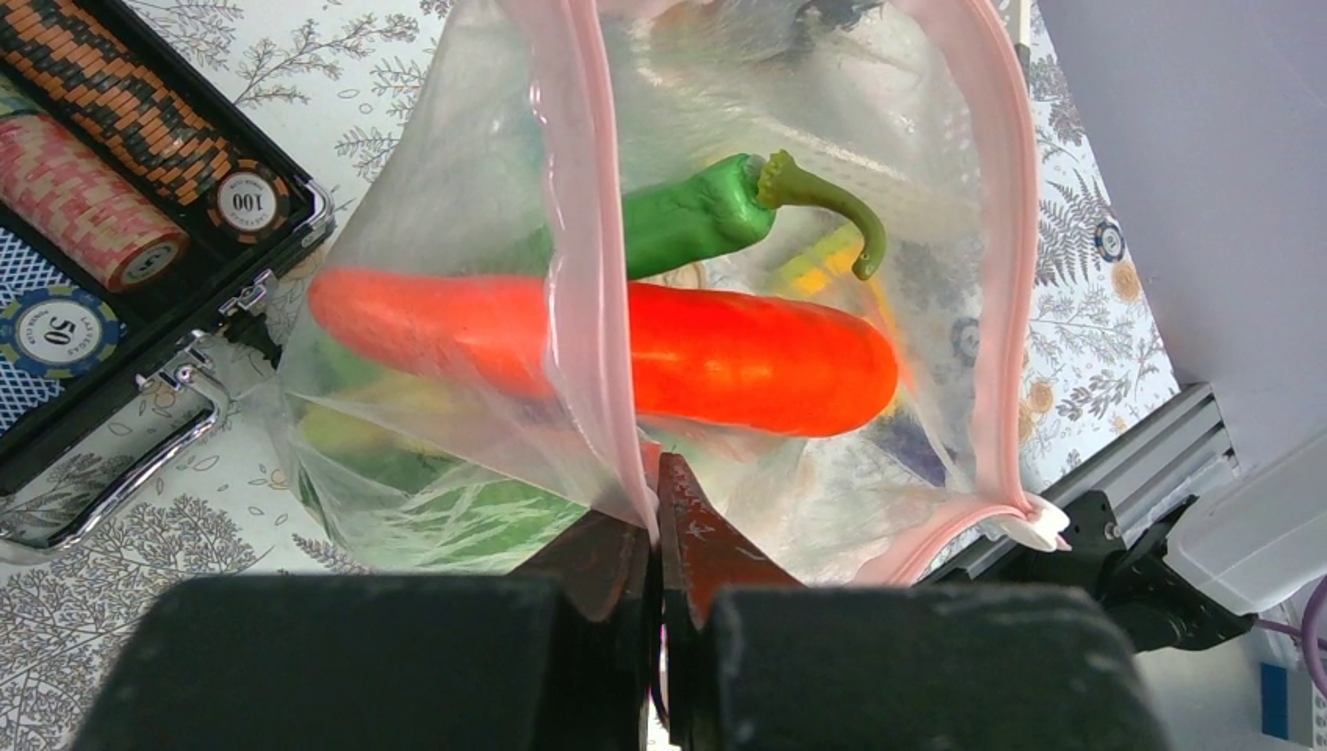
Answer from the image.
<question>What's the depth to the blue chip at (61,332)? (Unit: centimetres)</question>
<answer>It's 28.2 centimetres away.</answer>
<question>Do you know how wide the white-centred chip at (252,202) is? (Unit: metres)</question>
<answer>Maybe 0.029 metres.</answer>
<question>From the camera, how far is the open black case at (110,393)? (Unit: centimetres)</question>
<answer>Somewhere near 28.2 centimetres.</answer>
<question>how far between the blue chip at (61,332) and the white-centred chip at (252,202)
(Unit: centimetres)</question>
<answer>Around 9.6 centimetres.</answer>
